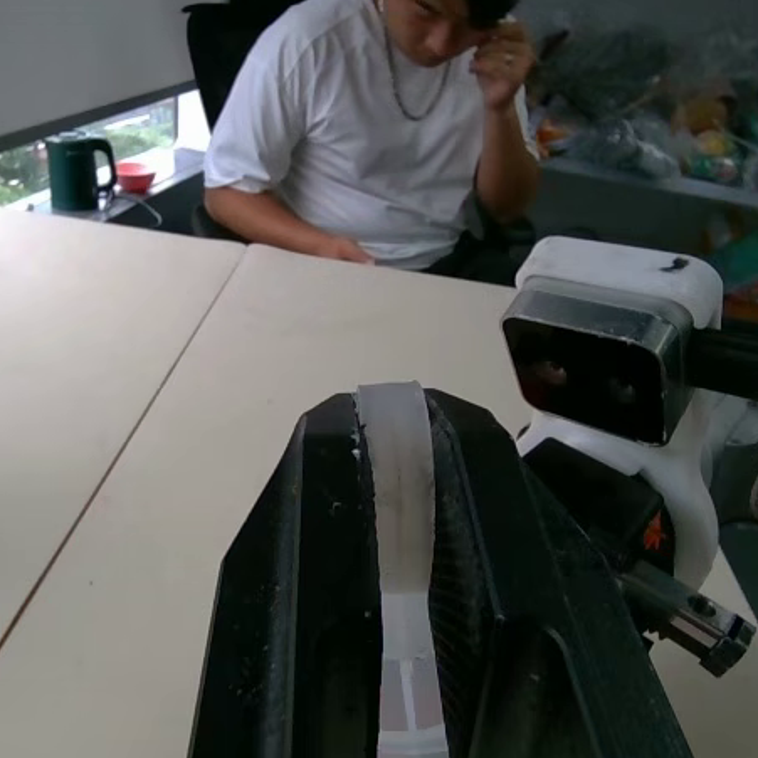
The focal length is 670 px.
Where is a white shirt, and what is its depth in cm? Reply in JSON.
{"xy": [372, 126], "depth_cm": 96.7}
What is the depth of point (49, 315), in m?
0.546
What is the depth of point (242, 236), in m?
1.028
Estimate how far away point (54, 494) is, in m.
0.378
